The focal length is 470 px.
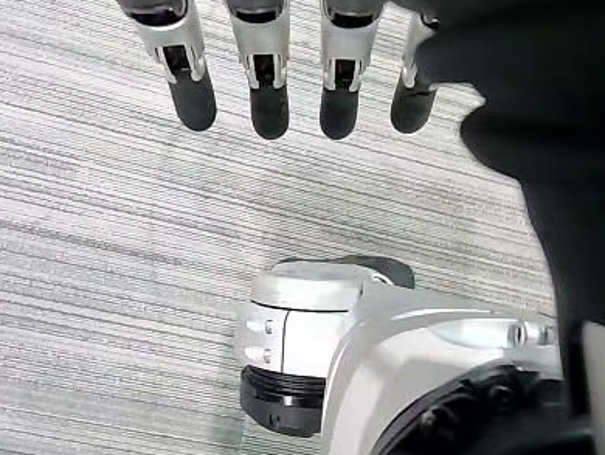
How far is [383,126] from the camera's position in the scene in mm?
636

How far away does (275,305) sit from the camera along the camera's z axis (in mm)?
303

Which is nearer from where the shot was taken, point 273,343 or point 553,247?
point 553,247

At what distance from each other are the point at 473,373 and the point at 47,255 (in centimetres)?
57.0

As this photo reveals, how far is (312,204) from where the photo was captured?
62.3 centimetres

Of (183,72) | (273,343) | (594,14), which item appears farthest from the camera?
(273,343)

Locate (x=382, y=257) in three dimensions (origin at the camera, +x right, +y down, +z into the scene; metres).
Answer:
(0.109, 0.040, 0.631)

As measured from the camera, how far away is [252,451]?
0.612 metres

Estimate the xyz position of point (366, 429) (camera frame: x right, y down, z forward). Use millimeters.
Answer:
(23, 71, 167)

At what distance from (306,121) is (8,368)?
47.7 cm

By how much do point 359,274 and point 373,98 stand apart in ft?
1.204

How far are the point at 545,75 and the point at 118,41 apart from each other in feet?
2.098

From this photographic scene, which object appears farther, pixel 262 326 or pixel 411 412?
pixel 262 326

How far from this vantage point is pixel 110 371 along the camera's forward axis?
1.953 feet

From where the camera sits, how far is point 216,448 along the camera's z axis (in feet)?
1.994

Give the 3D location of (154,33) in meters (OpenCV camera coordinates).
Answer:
(-0.047, -0.062, 0.148)

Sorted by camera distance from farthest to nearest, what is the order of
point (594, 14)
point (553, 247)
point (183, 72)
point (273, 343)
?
point (273, 343) > point (183, 72) > point (553, 247) > point (594, 14)

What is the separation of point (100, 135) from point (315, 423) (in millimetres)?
468

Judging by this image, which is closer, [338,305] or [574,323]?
[574,323]

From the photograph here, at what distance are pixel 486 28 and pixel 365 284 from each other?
0.261 meters

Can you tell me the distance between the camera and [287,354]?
0.296 meters

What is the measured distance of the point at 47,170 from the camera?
23.21 inches

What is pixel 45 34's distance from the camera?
0.593 meters
